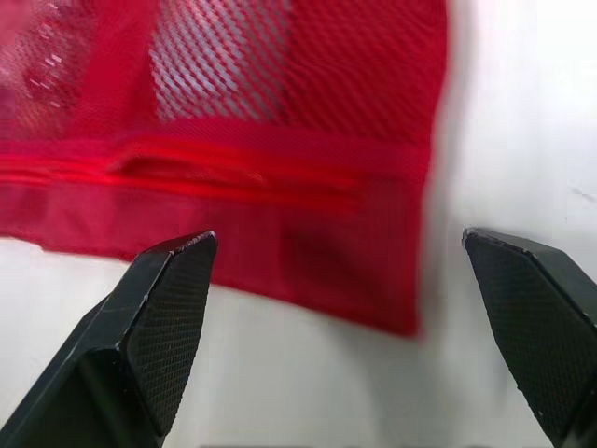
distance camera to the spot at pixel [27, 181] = 6.2 inches
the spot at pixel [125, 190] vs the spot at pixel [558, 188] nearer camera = the spot at pixel [558, 188]
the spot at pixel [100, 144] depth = 5.6 inches
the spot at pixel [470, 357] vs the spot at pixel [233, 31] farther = the spot at pixel [233, 31]
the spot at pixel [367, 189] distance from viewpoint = 4.2 inches
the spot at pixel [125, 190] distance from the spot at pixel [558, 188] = 5.6 inches
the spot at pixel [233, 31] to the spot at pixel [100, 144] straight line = 2.7 inches
